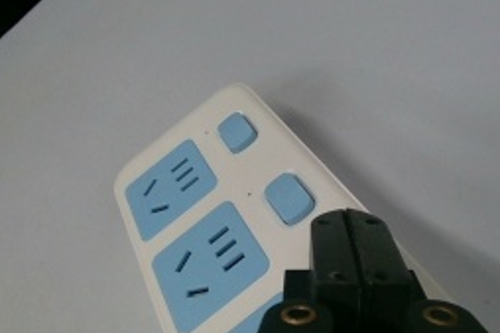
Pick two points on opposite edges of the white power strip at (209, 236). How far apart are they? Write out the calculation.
Actual size: about 7.1 cm
Edges: (149, 297), (302, 144)
Apparent size = sqrt((302 - 149)^2 + (297 - 144)^2) = 216 px
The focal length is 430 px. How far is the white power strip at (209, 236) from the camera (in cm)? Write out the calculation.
Depth = focal length * actual size / apparent size = 430 * 7.1 / 216 = 14.1 cm
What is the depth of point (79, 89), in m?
0.303
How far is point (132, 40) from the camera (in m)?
0.307
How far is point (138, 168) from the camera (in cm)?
17.5
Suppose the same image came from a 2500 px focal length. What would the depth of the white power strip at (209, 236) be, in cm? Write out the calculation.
Depth = focal length * actual size / apparent size = 2500 * 7.1 / 216 = 82.2 cm
